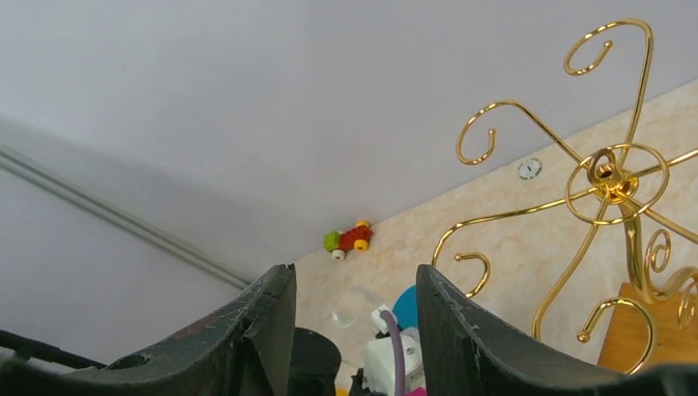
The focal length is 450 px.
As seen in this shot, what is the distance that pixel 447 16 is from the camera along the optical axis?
59.5 centimetres

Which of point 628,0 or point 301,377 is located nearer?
point 301,377

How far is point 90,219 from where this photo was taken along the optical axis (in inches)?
37.73

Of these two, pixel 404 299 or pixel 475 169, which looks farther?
pixel 475 169

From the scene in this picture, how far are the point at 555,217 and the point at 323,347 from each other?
0.46 meters

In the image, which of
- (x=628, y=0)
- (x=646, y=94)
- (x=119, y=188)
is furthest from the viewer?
(x=119, y=188)

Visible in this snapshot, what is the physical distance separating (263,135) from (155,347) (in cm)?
73.3

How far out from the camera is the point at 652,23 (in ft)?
1.85

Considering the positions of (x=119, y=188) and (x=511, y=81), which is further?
(x=119, y=188)

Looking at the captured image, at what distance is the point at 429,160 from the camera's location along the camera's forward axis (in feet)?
2.61

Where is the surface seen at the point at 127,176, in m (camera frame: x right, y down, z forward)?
(-0.443, -0.042, 0.911)

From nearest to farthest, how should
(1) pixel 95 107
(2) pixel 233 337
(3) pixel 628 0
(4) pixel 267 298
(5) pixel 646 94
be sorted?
(2) pixel 233 337 < (4) pixel 267 298 < (3) pixel 628 0 < (5) pixel 646 94 < (1) pixel 95 107

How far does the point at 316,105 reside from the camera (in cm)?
73.1

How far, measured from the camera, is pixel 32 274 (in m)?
0.84

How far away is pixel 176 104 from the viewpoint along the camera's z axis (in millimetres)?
758

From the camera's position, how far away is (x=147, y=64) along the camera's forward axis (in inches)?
27.71

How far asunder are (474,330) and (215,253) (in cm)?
107.9

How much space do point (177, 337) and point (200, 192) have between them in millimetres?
885

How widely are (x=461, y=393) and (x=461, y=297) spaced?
0.03 meters

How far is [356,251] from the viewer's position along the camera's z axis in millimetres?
940

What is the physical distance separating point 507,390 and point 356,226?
0.90 m

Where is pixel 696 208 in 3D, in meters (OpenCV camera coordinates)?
(0.417, 0.013, 0.516)

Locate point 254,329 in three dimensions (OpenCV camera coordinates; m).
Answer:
(-0.020, 0.027, 0.093)
